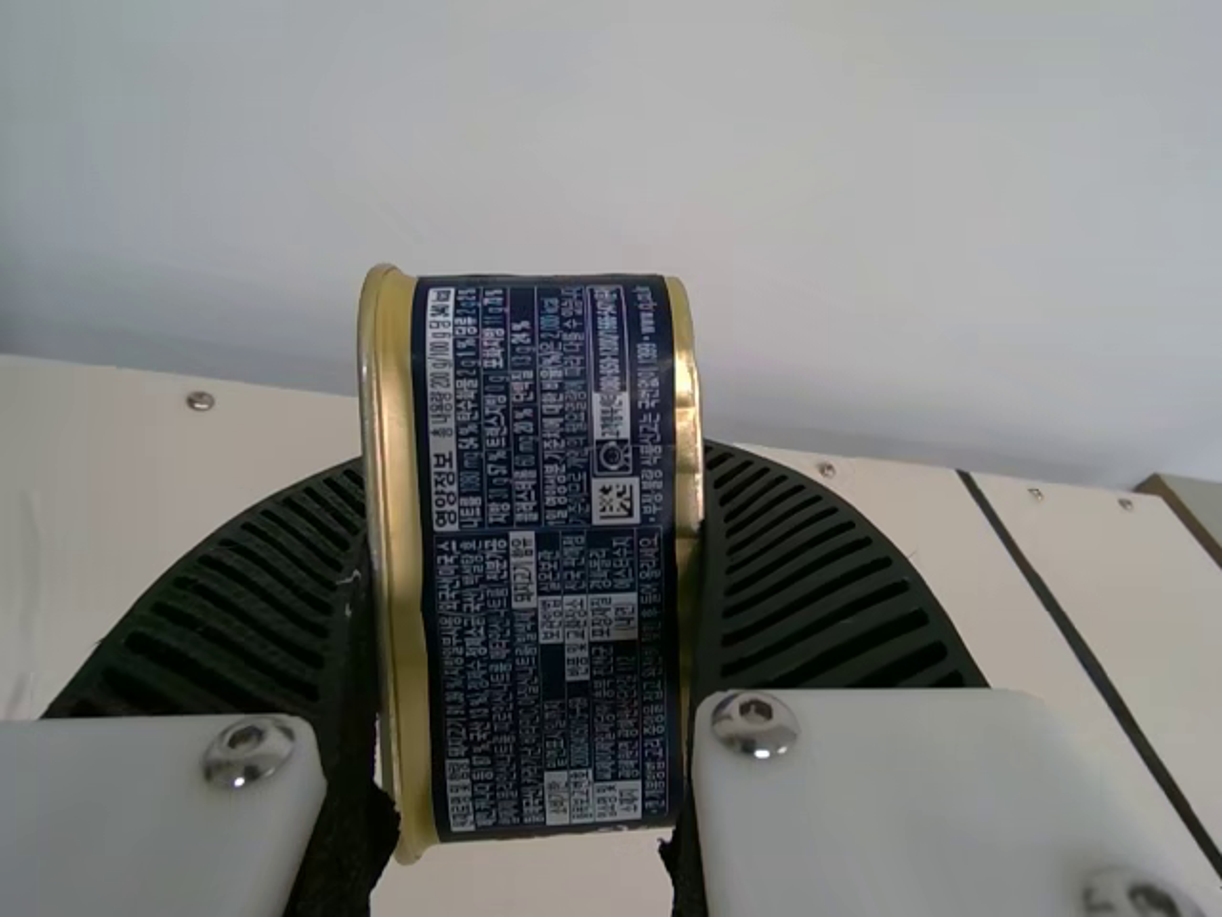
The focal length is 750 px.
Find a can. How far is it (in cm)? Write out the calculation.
Location: (554, 554)
Endpoints: (522, 278), (556, 833)
Size in the image = √((556 - 522)² + (833 - 278)²) = 556 px
Actual size ≈ 7.9 cm
Distance = focal length × actual size / size in the image = 750 × 7.9 / 556 = 10.7 cm
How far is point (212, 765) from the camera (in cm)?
6.3
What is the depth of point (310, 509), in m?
0.109
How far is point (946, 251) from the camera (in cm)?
52.3
